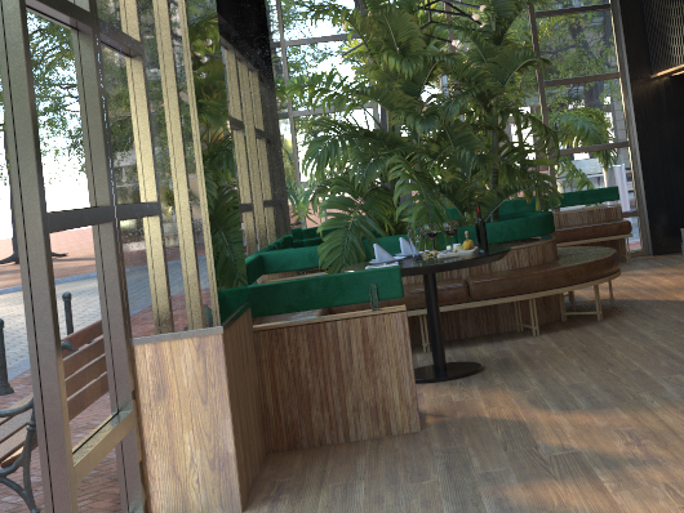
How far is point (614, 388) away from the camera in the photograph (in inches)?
248

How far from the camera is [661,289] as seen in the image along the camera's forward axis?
1000 centimetres

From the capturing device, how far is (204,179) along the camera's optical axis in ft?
16.3

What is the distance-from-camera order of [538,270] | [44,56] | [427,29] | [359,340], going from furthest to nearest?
[427,29] > [538,270] > [359,340] > [44,56]

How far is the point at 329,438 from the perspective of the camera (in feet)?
19.8

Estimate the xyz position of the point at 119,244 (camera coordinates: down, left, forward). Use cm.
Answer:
(-6, 92, 500)

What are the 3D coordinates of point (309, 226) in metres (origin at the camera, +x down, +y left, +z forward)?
(-0.35, 0.36, 13.23)

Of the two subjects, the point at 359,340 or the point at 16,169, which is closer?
the point at 16,169

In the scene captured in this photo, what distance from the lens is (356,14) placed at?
9.24 metres

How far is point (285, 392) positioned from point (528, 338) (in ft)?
9.51

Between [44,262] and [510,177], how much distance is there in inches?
263

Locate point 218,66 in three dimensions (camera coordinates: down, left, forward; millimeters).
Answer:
(-955, 618, 5784)

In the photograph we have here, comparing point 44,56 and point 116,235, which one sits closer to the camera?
point 44,56

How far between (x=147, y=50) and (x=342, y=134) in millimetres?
4324

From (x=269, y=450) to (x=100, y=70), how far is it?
2188 millimetres

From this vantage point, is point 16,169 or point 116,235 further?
point 116,235

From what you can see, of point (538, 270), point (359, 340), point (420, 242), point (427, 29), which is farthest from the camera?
point (427, 29)

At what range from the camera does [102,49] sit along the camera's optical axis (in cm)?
494

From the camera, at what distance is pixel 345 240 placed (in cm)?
932

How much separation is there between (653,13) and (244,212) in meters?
5.83

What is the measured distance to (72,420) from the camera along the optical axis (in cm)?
432

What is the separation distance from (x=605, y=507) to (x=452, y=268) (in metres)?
2.81

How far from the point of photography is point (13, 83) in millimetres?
3927
